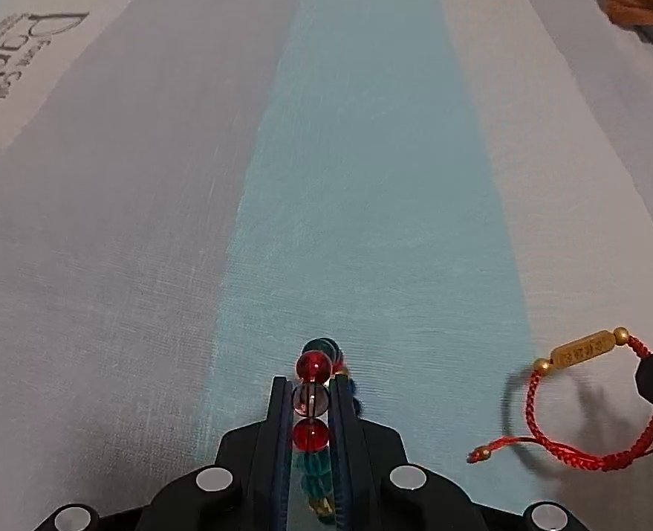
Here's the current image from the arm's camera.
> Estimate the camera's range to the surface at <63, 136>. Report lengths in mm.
230
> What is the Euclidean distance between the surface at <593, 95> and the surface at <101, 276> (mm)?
457
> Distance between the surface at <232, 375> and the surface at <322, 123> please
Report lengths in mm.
163
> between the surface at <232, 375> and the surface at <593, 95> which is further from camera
surface at <593, 95>
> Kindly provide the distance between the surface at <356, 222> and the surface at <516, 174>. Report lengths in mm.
125
